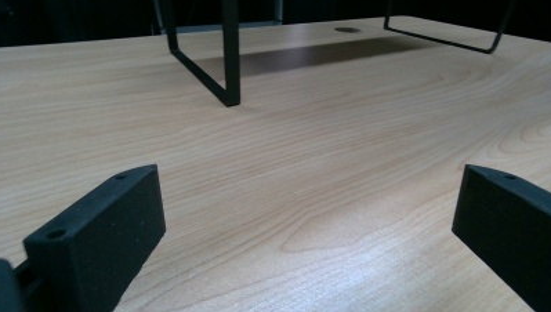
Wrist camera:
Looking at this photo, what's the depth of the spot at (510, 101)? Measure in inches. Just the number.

14.5

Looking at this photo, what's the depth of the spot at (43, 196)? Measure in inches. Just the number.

8.0

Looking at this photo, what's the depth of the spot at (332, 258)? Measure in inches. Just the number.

6.6

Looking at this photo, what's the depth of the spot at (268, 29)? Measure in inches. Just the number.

27.1

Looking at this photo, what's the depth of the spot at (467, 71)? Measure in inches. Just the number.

18.5

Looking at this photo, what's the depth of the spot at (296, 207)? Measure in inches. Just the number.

7.9

